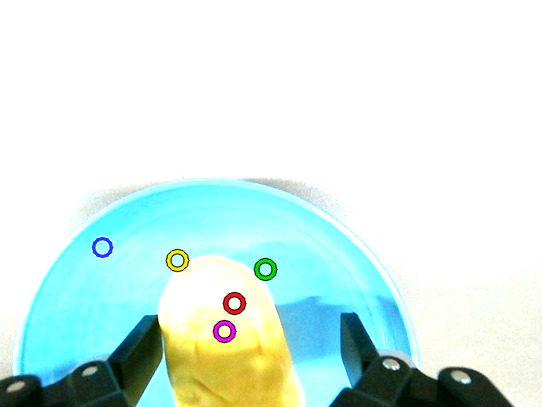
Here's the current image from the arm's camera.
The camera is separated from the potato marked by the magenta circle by 13.4 centimeters.
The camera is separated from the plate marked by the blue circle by 16.7 centimeters.
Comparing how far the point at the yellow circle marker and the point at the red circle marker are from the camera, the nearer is the point at the red circle marker.
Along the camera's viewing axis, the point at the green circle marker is 17.4 centimeters out.
